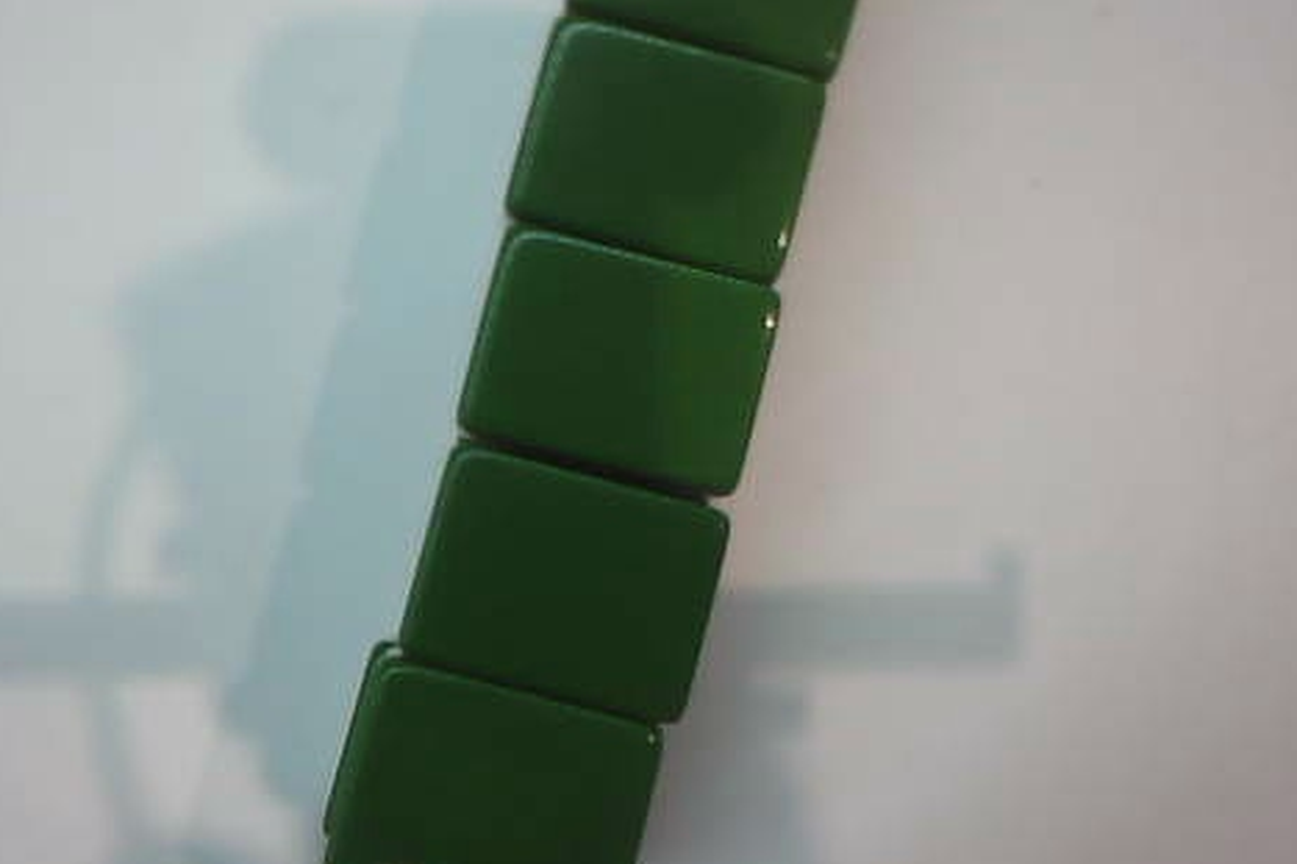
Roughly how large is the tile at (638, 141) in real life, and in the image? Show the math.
True size ≈ 4.3 cm
Opposite edges: (528, 114), (803, 183)
Size in pixels = √((803 - 528)² + (183 - 114)²) = 284 px
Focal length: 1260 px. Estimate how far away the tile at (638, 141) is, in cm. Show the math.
Depth = focal length × true size / size in pixels = 1260 × 4.3 / 284 = 19.1 cm
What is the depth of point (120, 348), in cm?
23.1
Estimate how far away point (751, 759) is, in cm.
23.0
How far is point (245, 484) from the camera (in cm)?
23.0
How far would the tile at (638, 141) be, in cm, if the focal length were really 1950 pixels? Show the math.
Depth = focal length × true size / size in pixels = 1950 × 4.3 / 284 = 29.5 cm
